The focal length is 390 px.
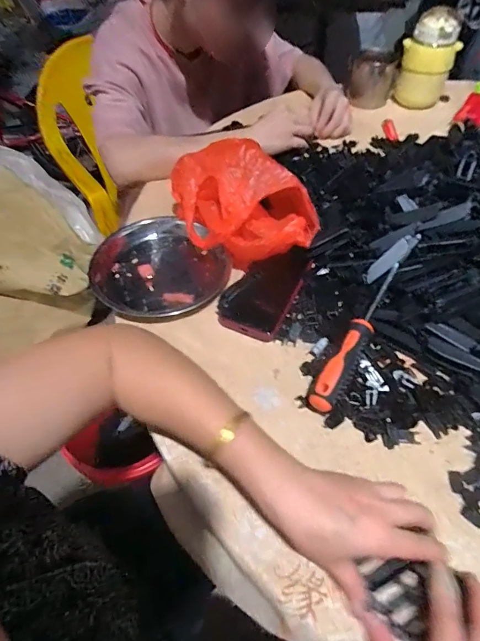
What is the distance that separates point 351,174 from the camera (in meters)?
0.646

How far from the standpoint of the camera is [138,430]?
42.16 inches

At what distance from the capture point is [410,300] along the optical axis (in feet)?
1.522

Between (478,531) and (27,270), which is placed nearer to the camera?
(478,531)

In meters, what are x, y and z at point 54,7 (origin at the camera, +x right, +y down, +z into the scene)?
(-0.724, -1.222, 1.528)

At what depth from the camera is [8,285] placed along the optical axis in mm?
1047

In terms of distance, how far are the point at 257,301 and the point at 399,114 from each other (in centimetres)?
66.4

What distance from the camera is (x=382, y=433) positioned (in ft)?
1.308

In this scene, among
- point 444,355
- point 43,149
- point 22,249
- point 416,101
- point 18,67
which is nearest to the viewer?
point 444,355

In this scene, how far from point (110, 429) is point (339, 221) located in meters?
0.824

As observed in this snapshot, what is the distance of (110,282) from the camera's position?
0.518 m

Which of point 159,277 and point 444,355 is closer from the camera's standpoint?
point 444,355

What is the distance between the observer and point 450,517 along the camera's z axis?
14.11 inches

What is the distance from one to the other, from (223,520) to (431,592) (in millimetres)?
173

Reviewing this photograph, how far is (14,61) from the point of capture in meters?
1.310

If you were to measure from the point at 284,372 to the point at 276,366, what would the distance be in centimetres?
1.3

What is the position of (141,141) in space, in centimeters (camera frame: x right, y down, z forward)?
(-16.9, -30.7, 67.1)

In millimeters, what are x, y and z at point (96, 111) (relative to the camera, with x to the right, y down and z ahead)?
(-261, -379, 711)

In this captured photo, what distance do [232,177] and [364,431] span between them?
34.0 centimetres

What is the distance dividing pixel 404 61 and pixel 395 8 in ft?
5.452

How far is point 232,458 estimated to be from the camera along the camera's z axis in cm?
31.2

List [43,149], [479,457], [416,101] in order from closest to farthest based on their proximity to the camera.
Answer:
[479,457]
[416,101]
[43,149]
